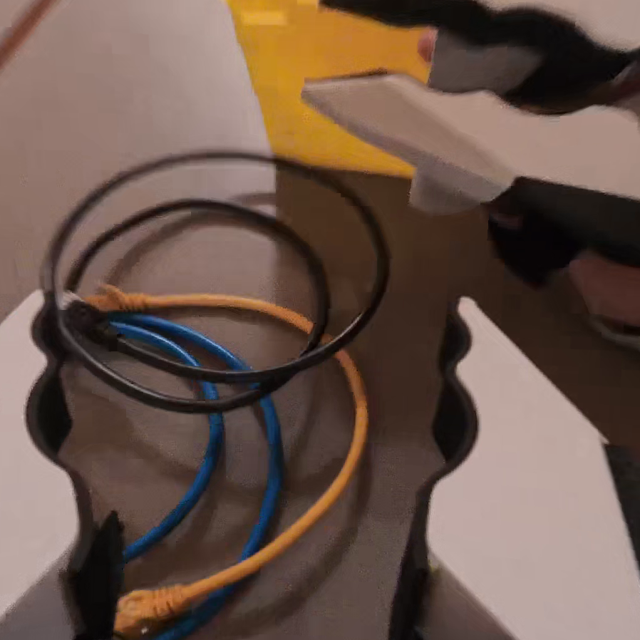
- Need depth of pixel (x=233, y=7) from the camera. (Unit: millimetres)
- about 250 millimetres
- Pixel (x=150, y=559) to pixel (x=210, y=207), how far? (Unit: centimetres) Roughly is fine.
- about 19 centimetres
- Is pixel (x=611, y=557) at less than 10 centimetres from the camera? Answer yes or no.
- yes
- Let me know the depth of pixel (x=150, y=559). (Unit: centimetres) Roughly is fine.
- about 23 centimetres
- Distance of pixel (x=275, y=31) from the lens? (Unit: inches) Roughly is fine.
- about 10 inches
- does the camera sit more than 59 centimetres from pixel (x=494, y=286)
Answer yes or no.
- no
